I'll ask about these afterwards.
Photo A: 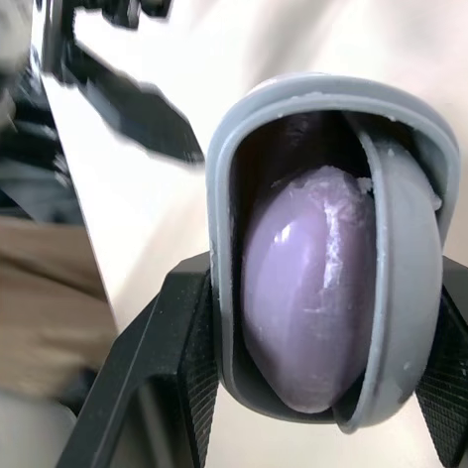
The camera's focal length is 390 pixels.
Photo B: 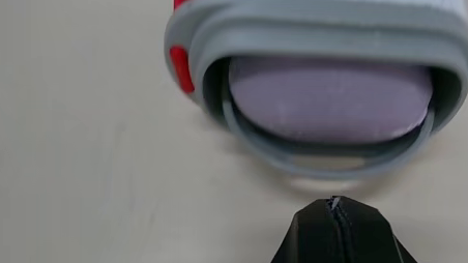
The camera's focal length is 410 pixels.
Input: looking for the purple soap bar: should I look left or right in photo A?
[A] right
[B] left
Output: [A] right
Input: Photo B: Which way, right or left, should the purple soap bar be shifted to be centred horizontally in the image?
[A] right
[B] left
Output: [B] left
